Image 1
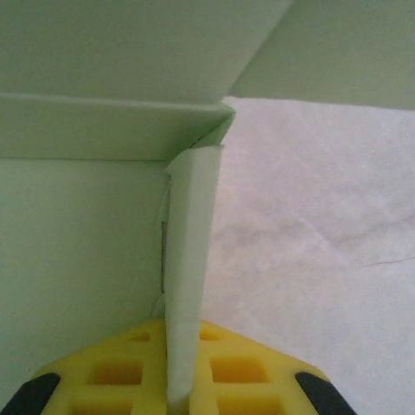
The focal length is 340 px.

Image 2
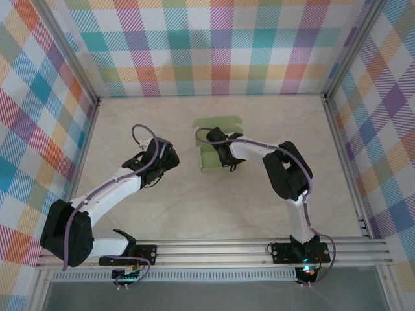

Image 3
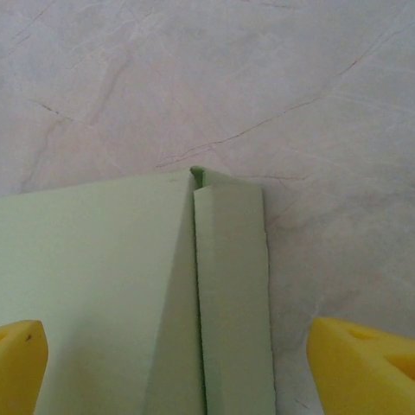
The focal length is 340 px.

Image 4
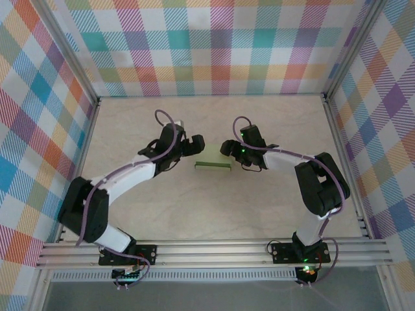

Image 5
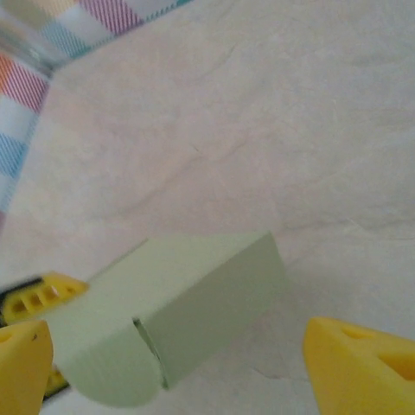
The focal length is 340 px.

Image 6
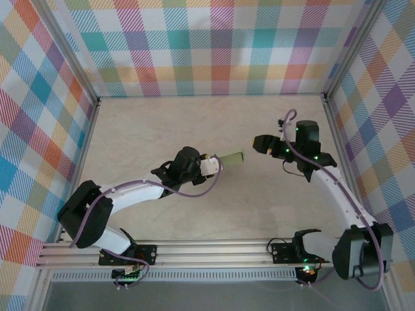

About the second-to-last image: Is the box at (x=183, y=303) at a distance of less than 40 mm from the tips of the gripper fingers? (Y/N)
N
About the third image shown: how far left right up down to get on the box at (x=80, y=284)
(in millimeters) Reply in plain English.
The move is 30 mm left and 3 mm up.
